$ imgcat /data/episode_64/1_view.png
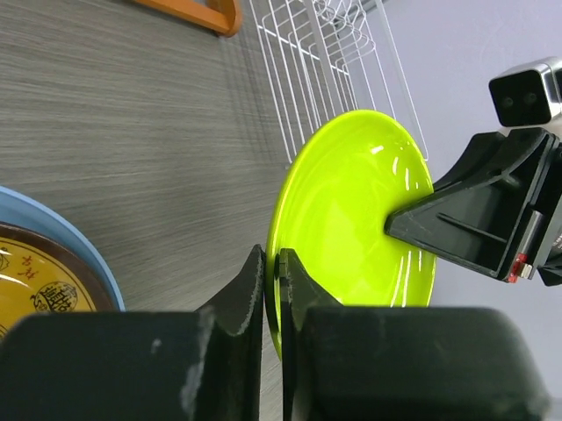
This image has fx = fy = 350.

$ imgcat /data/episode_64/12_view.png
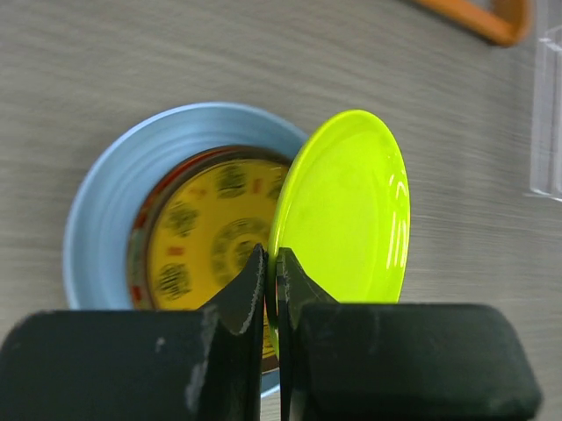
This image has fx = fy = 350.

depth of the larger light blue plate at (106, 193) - 20 centimeters
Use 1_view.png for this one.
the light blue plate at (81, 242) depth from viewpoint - 22 centimeters
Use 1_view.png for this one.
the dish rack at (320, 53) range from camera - 38 centimeters
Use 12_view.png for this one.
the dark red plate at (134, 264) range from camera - 20 centimeters
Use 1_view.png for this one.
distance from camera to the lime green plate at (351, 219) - 20 centimeters
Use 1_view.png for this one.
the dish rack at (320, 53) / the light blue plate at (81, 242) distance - 31 centimeters
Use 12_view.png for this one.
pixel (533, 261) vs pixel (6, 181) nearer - Pixel (6, 181)
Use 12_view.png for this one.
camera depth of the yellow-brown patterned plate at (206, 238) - 23 centimeters
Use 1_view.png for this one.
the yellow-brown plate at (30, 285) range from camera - 20 centimeters
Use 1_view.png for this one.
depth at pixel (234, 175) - 38 centimeters
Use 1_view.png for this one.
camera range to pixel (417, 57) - 74 centimeters
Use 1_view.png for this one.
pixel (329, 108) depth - 61 centimeters
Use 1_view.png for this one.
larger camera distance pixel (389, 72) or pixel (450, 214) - Pixel (389, 72)
